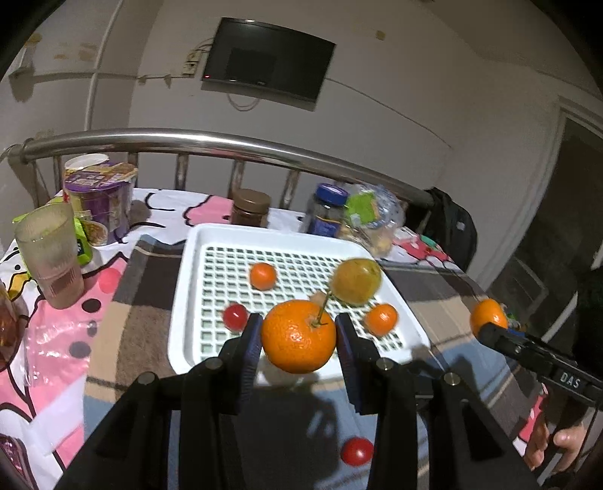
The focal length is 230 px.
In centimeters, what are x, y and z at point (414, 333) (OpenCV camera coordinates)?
(16.8, 10.6, 29.1)

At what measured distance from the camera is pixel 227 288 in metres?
0.285

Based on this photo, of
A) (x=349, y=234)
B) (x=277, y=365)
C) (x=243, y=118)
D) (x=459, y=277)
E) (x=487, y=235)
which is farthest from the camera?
(x=487, y=235)

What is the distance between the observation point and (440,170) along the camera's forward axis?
1.844m

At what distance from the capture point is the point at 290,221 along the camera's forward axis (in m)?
0.534

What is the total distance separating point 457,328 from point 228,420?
17.15 inches

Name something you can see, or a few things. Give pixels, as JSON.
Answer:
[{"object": "pink cartoon sheet", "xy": [47, 315]}]

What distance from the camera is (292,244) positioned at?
395 mm

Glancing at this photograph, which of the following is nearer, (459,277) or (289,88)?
(459,277)

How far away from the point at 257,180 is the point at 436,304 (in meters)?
1.433

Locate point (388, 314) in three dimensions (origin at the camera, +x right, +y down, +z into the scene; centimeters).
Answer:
(11.6, 7.1, 27.5)

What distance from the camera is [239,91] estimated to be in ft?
3.845

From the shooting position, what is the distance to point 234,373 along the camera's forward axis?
76mm

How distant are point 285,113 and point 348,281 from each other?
4.766 ft

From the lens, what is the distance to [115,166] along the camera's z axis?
281 mm

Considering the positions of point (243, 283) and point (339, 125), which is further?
point (339, 125)

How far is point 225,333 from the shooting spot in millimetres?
232

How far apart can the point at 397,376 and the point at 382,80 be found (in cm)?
191.1
